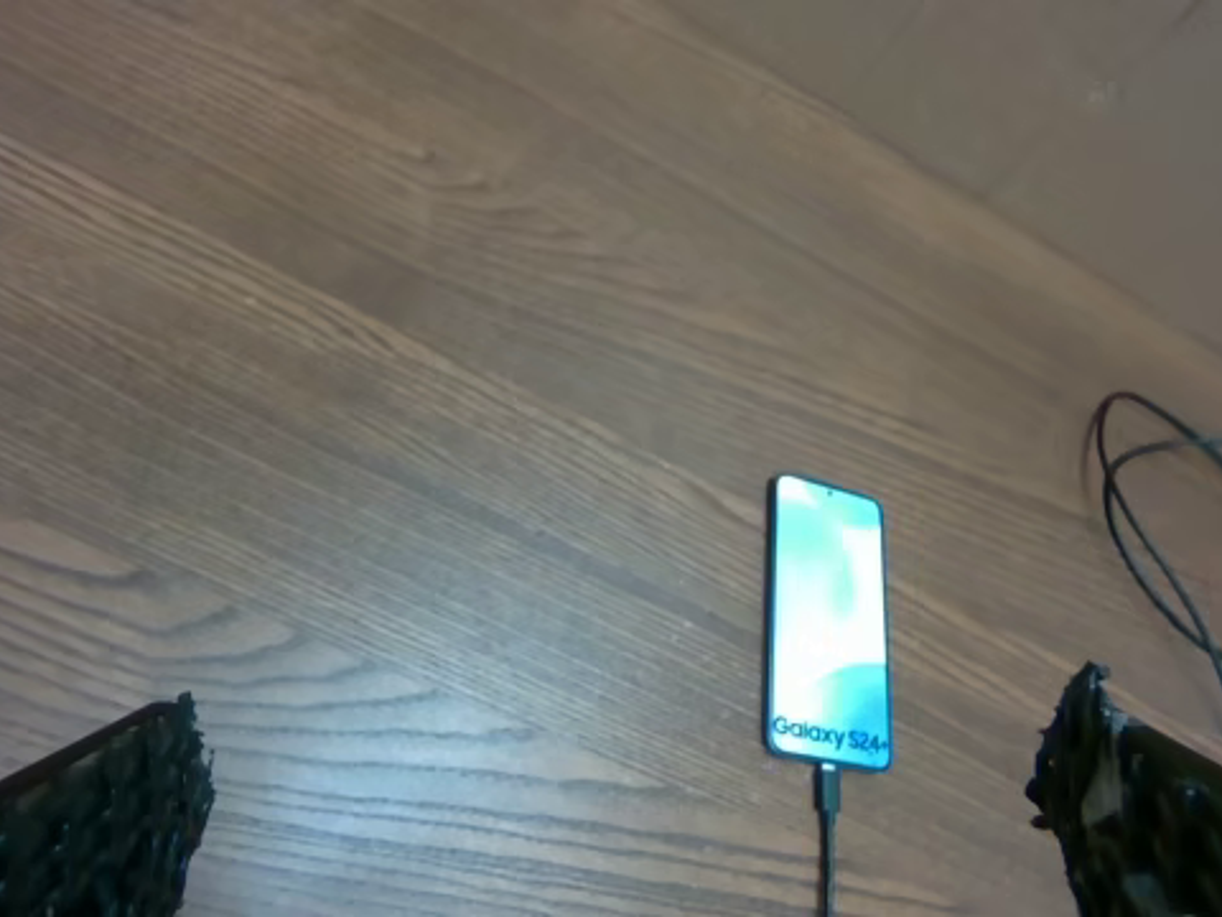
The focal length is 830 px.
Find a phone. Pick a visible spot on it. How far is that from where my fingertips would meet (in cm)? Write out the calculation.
Where the fingertips would meet: at (592, 751), depth ≈ 9.5 cm
Phone: at (828, 711), depth ≈ 43.2 cm
Forward = object depth - fingertip depth = 43.2 - 9.5 = 33.7 cm
Right of the fingertips ≈ 12.0 cm
Down from the fingertips ≈ 9.9 cm
Total distance = sqrt(forward^2 + right^2 + down^2) = sqrt(33.7^2 + 12.0^2 + 9.9^2) = 37.1 cm
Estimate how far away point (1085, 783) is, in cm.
8.6
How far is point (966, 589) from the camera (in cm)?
51.3
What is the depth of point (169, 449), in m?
0.364
